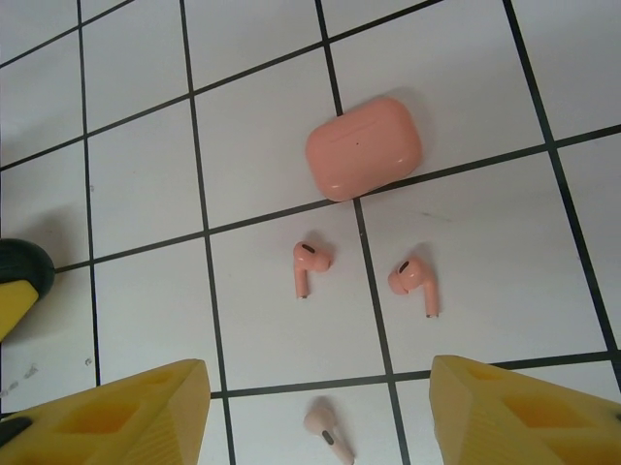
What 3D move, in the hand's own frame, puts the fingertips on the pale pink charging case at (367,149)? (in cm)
The fingertips will meet the pale pink charging case at (367,149) after a gripper-frame move of 2.7 cm to the right, 2.5 cm up and 12.7 cm forward.
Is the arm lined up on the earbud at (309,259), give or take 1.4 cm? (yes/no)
No
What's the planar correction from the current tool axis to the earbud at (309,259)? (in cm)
The in-plane displacement from the gripper axis to the earbud at (309,259) amounts to 0.3 cm to the left and 3.2 cm down.
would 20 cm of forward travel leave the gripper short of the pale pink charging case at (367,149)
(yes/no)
No
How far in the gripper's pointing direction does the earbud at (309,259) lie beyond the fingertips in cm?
The along-axis distance from the fingertips to the earbud at (309,259) works out to 11.3 cm.
